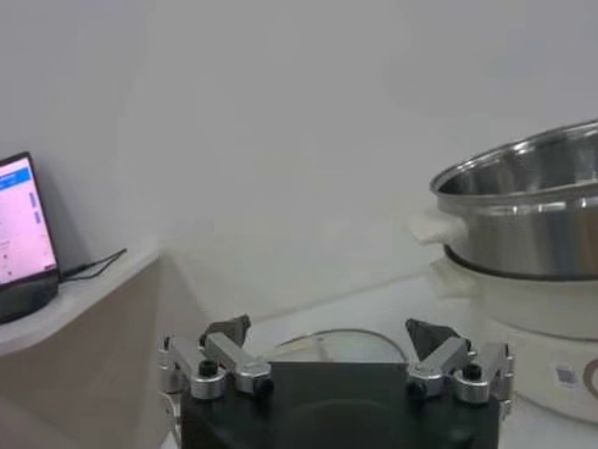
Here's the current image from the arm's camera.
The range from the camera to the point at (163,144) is seventy-six centimetres.
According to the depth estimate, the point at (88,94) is seventy-five centimetres from the camera.
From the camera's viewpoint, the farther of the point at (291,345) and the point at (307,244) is the point at (307,244).
